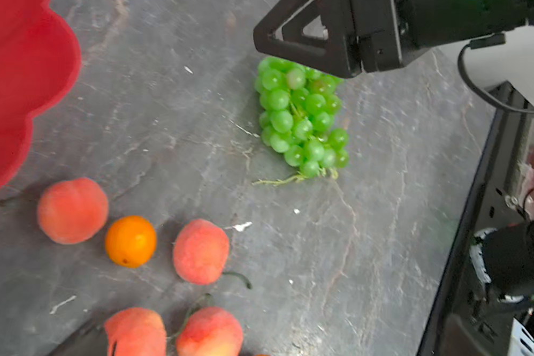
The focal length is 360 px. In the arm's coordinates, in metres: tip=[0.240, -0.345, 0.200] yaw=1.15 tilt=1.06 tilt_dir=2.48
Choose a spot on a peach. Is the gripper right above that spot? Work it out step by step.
Peach: at (135, 329)
Going straight down, the gripper lands at: (165, 347)
Offset right in the image ≈ -0.023 m
Offset up in the image ≈ 0.008 m
Image right, in the arm's axes = (cos(yaw), sin(yaw)) = (cos(1.15), sin(1.15)) = (0.408, 0.913)
Image up, in the arm's axes = (-sin(yaw), cos(yaw)) = (-0.913, 0.408)
Move = offset right × image right + offset up × image up = -0.023 × (0.408, 0.913) + 0.008 × (-0.913, 0.408) = (-0.017, -0.018) m
Goal = tip + move = (0.240, -0.345) + (-0.017, -0.018) = (0.223, -0.363) m
Length of the move = √((-0.017)² + (-0.018)²) = 0.025 m
Lined up (within 0.02 m)? 0.025 ≥ 0.02, so no
